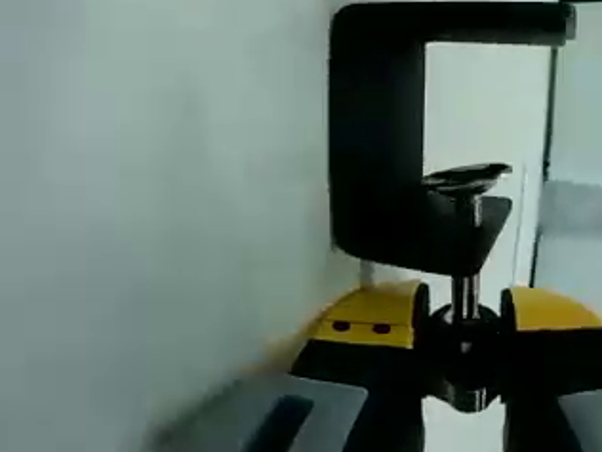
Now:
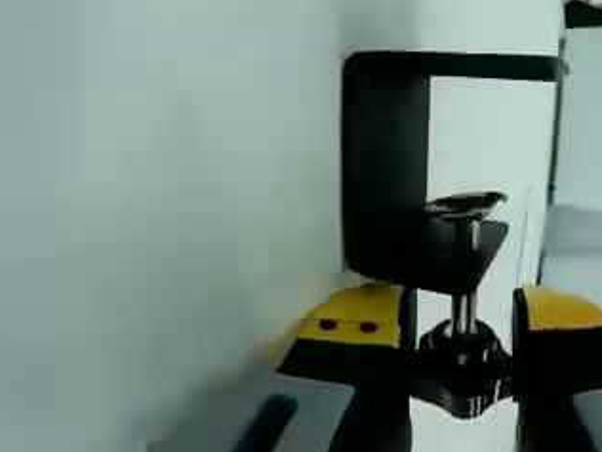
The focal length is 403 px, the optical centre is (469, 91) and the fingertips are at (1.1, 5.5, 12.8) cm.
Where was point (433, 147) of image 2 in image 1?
[428, 122]
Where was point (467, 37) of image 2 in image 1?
out of view
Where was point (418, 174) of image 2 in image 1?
[413, 148]
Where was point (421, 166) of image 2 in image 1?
[417, 140]
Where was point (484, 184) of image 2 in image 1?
[485, 156]
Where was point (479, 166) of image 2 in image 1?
[475, 142]
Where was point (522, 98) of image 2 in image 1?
[520, 68]
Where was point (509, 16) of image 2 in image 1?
out of view
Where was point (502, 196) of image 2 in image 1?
[506, 167]
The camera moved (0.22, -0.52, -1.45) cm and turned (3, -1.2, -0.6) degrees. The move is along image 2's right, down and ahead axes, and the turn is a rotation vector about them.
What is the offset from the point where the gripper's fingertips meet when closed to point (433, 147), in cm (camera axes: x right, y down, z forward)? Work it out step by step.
Same point in image 1: (428, 122)
Lens distortion: small
Without the rotation = (428, 122) rotated by (-3, 1.2, 0.6) degrees = (436, 143)
Shift in y = 143 - 147 = -4 px, too small to triangulate
Estimated depth ~ 16.3 cm
Right of the camera = (x - centre x) * depth / focal length = (433 - 469) * 16.3 / 403 = -1.5 cm
Down from the camera = (y - centre y) * depth / focal length = (147 - 91) * 16.3 / 403 = 2.3 cm
Offset = (right, down, depth) - fingertips = (-1.5, 2.3, 16.3) - (1.1, 5.5, 12.8) = (-2.6, -3.2, 3.5) cm
Between the fingers? no
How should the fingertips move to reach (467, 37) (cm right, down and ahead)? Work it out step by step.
Same point in image 1: out of view, so can't triangulate
Estimated depth ~ 20.2 cm
Right of the camera = (x - centre x) * depth / focal length = (467 - 469) * 20.2 / 403 = -0.1 cm
Down from the camera = (y - centre y) * depth / focal length = (37 - 91) * 20.2 / 403 = -2.7 cm
Offset = (right, down, depth) - fingertips = (-0.1, -2.7, 20.2) - (1.1, 5.5, 12.8) = (-1.2, -8.2, 7.4) cm
Between the fingers? no
